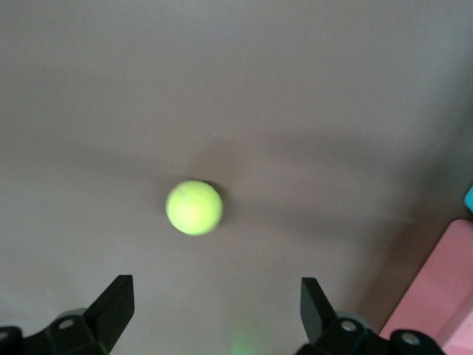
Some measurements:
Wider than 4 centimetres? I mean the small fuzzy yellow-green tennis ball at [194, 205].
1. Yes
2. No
1
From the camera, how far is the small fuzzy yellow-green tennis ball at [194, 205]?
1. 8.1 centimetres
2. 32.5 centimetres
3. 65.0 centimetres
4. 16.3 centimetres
2
